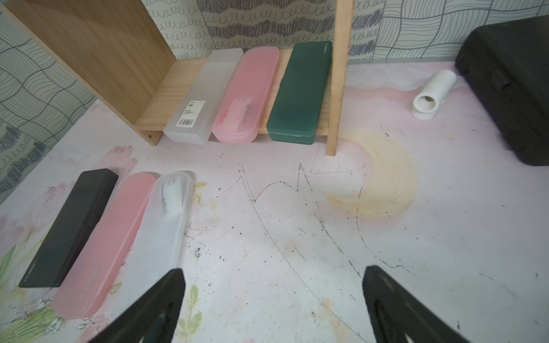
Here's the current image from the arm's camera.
Q: Jaw opening for the dark green case at column 301, row 91?
A: It's about 73 mm across.
Q: Ranking the worktop at column 326, row 237 and the pink case at column 246, row 95 by distance from the camera, which comes out farther?
A: The pink case sits farther back.
Q: Work out whether the dark green case at column 301, row 91 or the black case at column 69, row 225 is the more distant one.
A: The black case is deeper.
